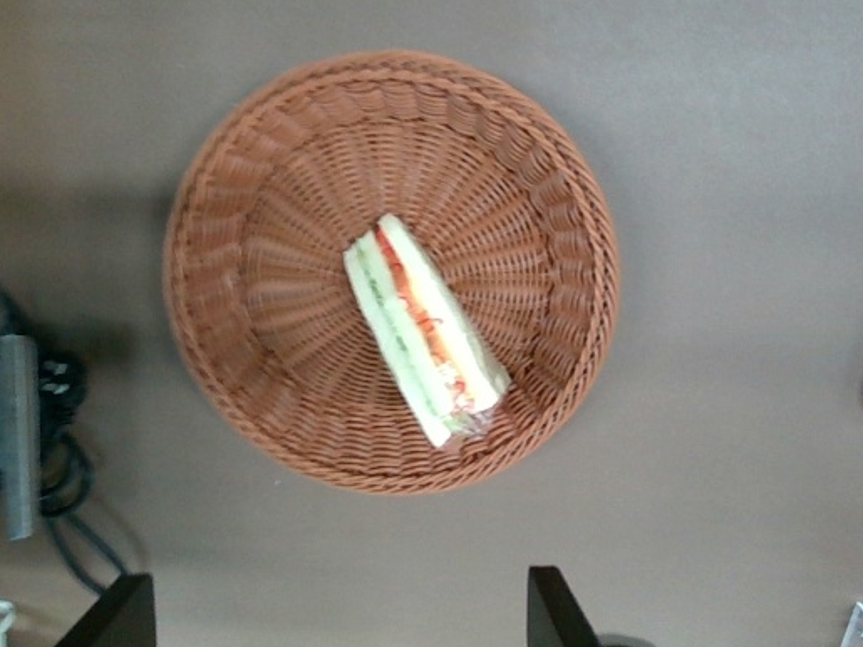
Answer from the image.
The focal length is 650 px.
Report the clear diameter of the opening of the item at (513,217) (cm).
approximately 27.3 cm
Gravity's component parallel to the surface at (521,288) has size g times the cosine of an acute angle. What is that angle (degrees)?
approximately 84°
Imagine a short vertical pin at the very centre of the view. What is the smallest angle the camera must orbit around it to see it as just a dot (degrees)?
approximately 18°
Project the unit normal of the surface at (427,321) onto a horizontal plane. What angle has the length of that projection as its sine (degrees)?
approximately 40°
